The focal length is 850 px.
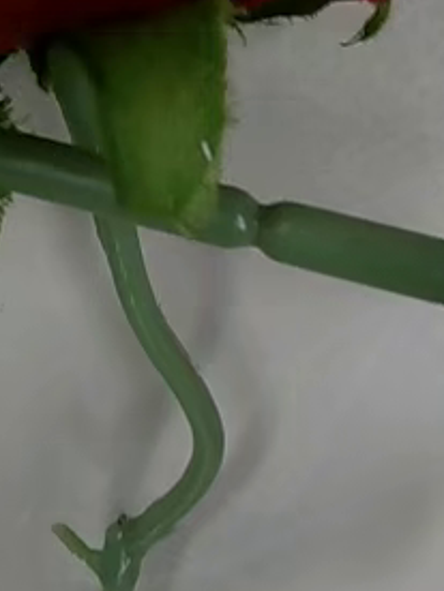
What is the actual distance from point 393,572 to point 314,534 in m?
0.02

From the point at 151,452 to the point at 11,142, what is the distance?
59 millimetres

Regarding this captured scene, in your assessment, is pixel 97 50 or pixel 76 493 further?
pixel 76 493

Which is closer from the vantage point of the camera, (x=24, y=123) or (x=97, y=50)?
(x=97, y=50)

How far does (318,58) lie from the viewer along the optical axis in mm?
108

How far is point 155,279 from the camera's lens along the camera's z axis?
0.12 meters

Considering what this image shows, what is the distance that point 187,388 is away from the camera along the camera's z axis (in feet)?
0.39

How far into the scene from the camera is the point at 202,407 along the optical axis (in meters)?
0.12

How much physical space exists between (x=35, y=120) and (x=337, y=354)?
54 millimetres

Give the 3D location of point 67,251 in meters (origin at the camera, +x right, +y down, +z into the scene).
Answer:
(-0.021, -0.006, 0.117)

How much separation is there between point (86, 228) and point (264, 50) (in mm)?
33

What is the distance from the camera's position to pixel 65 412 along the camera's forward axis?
5.01 inches

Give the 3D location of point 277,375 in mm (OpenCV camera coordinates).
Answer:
(8, 12, 126)

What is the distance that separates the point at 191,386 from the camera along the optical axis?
12.0 centimetres

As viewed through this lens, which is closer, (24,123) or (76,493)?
(24,123)

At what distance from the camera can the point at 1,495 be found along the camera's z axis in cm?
13.3

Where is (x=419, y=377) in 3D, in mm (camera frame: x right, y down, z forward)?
(30, 13, 127)

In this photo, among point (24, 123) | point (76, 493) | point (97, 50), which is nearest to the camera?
point (97, 50)

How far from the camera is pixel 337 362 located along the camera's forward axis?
126mm

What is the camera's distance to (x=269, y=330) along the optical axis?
0.12m

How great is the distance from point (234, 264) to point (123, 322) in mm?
18

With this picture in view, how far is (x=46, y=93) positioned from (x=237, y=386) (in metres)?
0.05

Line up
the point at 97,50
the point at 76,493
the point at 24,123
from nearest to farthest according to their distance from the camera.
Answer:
the point at 97,50 → the point at 24,123 → the point at 76,493
